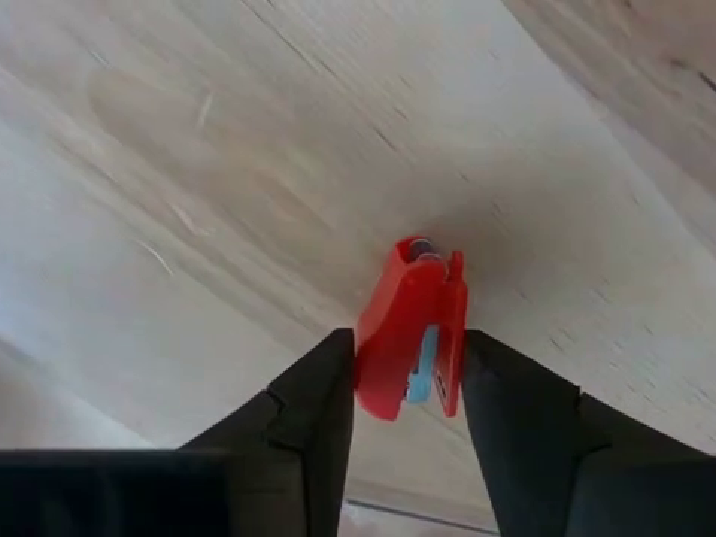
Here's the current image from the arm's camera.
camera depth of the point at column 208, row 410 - 13 centimeters
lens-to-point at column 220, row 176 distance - 11 centimeters
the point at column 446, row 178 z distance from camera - 11 centimeters
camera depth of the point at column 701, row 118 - 10 centimeters
